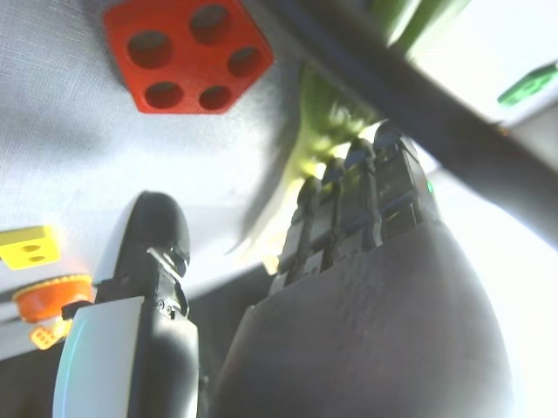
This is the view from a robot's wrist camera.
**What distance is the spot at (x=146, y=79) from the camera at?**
3.5in

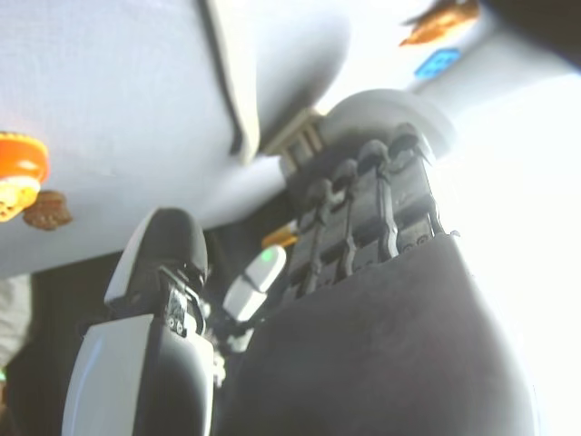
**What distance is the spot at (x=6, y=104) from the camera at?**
7.4in

